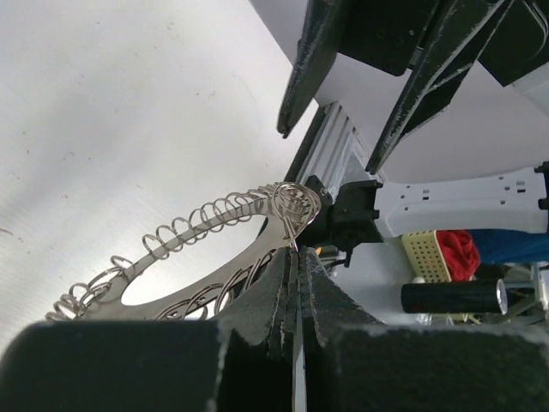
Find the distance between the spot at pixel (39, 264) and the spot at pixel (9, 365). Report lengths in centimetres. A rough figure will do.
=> 35 cm
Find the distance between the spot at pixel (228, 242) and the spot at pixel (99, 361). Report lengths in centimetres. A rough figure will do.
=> 46 cm
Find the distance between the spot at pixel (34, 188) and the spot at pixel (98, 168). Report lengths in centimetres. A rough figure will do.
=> 6 cm
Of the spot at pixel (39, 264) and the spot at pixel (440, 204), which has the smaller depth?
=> the spot at pixel (39, 264)
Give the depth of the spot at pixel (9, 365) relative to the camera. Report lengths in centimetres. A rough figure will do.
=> 3 cm
